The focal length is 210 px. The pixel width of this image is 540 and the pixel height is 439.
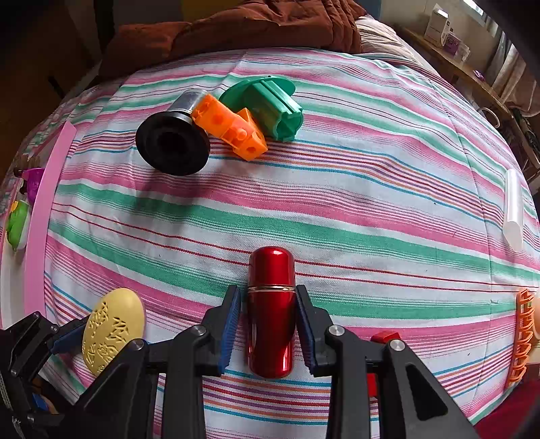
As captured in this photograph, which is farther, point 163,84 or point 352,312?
point 163,84

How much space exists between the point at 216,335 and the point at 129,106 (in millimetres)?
285

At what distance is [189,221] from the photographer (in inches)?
5.35

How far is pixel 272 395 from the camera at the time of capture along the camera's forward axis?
98mm

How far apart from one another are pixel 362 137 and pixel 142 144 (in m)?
0.18

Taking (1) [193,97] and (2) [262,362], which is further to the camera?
(1) [193,97]

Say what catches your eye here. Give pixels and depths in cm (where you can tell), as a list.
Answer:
- green toy (18, 224)
- green spool (270, 104): 13.4 cm
- orange block (233, 130): 12.0 cm
- white tube (513, 209)
- red metallic capsule (270, 310): 9.8 cm
- black flanged cylinder (173, 145): 12.5 cm

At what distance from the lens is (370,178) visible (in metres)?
0.14

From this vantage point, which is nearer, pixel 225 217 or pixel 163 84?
pixel 225 217

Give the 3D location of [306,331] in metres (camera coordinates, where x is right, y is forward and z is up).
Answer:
(0.017, 0.080, -0.040)

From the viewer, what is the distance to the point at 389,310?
11.3 centimetres

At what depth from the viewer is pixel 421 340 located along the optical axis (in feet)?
0.34

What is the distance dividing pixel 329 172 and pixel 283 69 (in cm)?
17.0

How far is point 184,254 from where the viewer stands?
12.9cm

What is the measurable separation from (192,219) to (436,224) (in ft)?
0.64

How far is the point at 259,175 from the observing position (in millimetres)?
148

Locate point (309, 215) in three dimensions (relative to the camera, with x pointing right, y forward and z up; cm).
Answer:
(3.0, 13.6, 1.4)

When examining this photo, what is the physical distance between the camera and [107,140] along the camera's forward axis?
168 millimetres
